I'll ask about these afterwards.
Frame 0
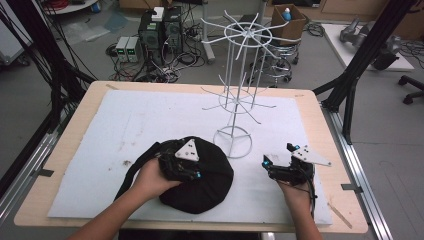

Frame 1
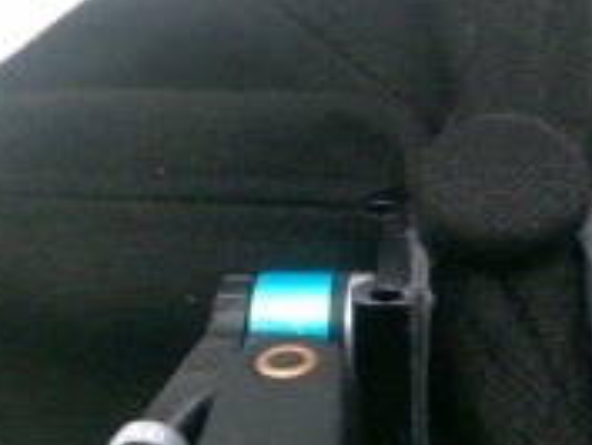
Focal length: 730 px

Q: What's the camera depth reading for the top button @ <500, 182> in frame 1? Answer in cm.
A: 9.5 centimeters
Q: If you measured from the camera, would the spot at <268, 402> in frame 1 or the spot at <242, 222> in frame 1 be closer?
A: The spot at <268, 402> in frame 1
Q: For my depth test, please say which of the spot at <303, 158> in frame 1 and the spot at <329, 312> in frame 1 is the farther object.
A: The spot at <303, 158> in frame 1
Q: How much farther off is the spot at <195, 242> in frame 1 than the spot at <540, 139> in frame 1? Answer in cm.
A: 3.4 centimeters
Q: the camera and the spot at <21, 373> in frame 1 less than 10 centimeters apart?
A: No
